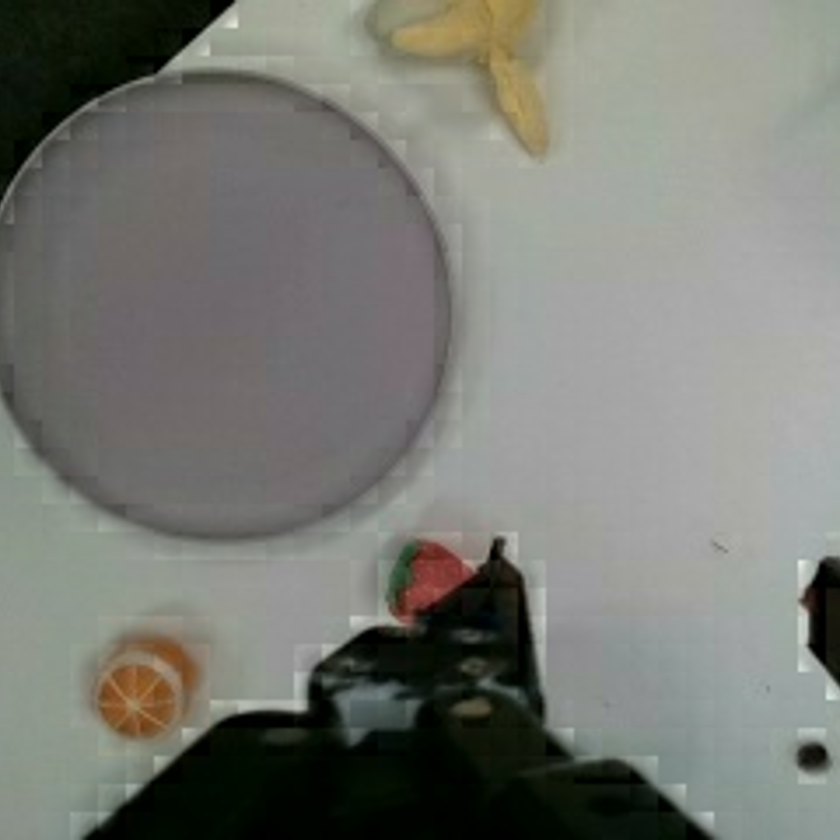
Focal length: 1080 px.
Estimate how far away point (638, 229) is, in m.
0.586
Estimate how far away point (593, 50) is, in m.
0.583
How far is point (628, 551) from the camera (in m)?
0.585
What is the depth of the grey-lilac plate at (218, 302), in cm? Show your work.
True span ≈ 24.1 cm
Edges: (218, 71), (218, 537)
Span in pixels = 537 - 71 = 466 px
Distance = focal length × true span / span in pixels = 1080 × 24.1 / 466 = 55.9 cm
